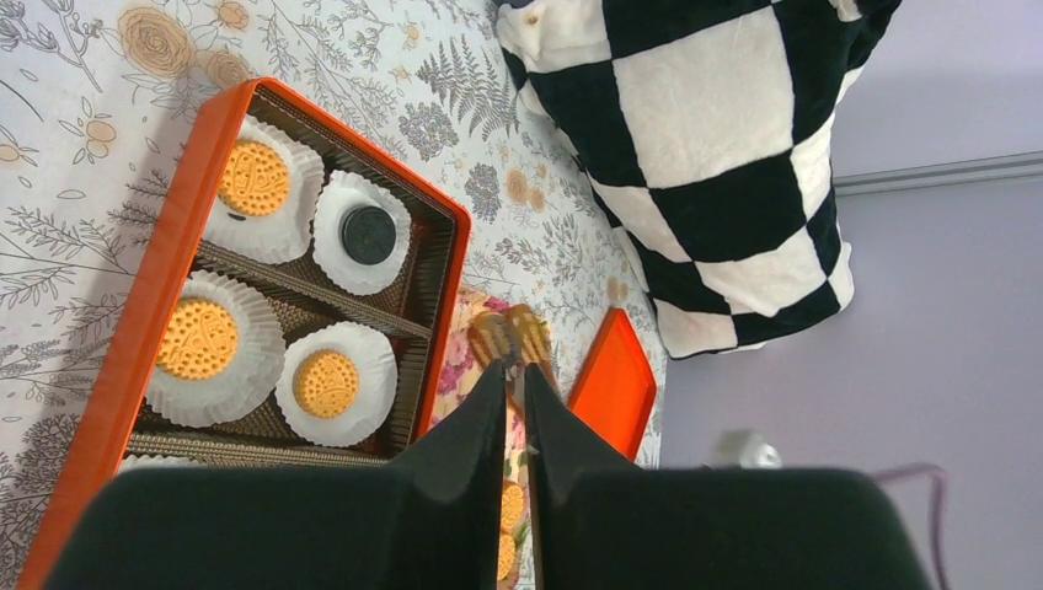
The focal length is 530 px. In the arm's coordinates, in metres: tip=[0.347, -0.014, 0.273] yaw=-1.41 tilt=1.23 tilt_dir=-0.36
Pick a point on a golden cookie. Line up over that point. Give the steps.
Golden cookie: pixel (201, 338)
Going straight down, the gripper lands at: (156, 355)
Offset right in the picture: about 0.023 m
Offset up in the picture: about 0.010 m
Picture right, in the arm's axes = (cos(yaw), sin(yaw)) = (cos(-1.41), sin(-1.41)) = (0.160, -0.987)
Picture up, in the arm's axes = (-sin(yaw), cos(yaw)) = (0.987, 0.160)
Move = offset right * picture right + offset up * picture up = 0.023 * (0.160, -0.987) + 0.010 * (0.987, 0.160) = (0.014, -0.021) m
New position = tip + move = (0.347, -0.014) + (0.014, -0.021) = (0.361, -0.035) m
Length of the move = sqrt(0.014^2 + (-0.021)^2) = 0.025 m
Lined up before the move (within 0.02 m)? 0.025 >= 0.02, so no
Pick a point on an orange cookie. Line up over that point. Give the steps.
Orange cookie: pixel (327, 374)
Going straight down, the gripper lands at: (156, 355)
Offset right in the picture: about 0.110 m
Offset up in the picture: about -0.014 m
Picture right, in the arm's axes = (cos(yaw), sin(yaw)) = (cos(-1.41), sin(-1.41)) = (0.160, -0.987)
Picture up, in the arm's axes = (-sin(yaw), cos(yaw)) = (0.987, 0.160)
Move = offset right * picture right + offset up * picture up = 0.110 * (0.160, -0.987) + (-0.014) * (0.987, 0.160) = (0.004, -0.111) m
New position = tip + move = (0.347, -0.014) + (0.004, -0.111) = (0.351, -0.125) m
Length of the move = sqrt(0.004^2 + (-0.111)^2) = 0.111 m
Lined up before the move (within 0.02 m)? 0.111 >= 0.02, so no
